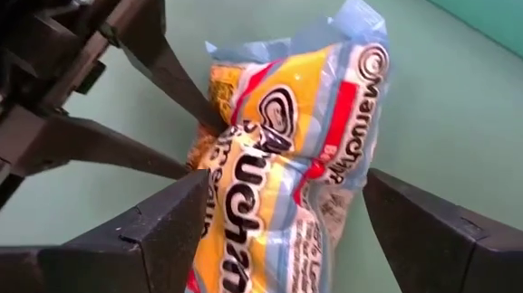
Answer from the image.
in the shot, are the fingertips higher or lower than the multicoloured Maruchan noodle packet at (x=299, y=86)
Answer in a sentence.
In the shot, the fingertips appear lower than the multicoloured Maruchan noodle packet at (x=299, y=86).
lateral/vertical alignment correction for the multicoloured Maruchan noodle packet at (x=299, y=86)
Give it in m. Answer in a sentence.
Go 0.001 metres to the right and 0.036 metres up.
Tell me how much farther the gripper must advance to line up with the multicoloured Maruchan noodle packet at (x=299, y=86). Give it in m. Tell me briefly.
Roughly 0.006 metres.
